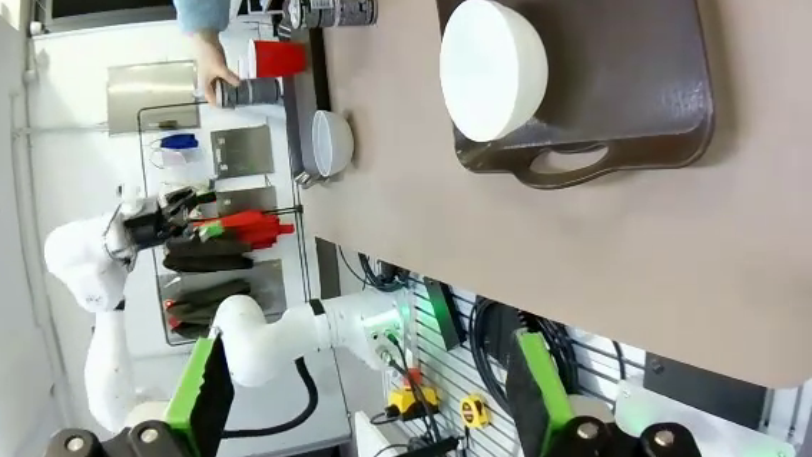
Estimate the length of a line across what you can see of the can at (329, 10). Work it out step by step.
Real size ≈ 12.4 cm
Endpoints: (288, 10), (377, 10)
Apparent size = 377 - 288 = 89 px
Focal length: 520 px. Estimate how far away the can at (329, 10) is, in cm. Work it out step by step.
Depth = focal length * real size / apparent size = 520 * 12.4 / 89 = 72.4 cm
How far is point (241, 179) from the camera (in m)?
4.421
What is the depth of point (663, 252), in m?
0.305
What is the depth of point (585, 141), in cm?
36.3
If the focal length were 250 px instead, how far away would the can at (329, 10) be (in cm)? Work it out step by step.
Depth = focal length * real size / apparent size = 250 * 12.4 / 89 = 34.8 cm
